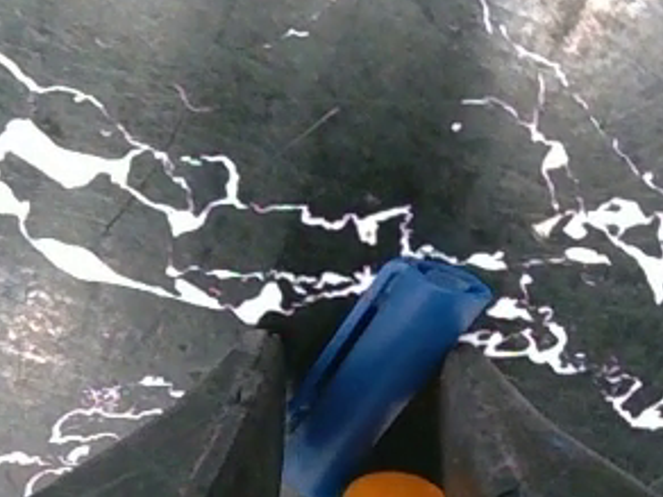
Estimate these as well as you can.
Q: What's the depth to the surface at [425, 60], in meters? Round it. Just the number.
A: 0.13
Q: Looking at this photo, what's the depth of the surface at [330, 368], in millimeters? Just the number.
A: 148
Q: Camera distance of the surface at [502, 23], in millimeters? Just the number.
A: 131
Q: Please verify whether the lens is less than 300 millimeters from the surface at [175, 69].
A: Yes
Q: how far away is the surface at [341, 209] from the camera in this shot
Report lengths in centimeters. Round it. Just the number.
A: 14
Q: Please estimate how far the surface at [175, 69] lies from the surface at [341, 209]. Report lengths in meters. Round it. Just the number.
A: 0.03
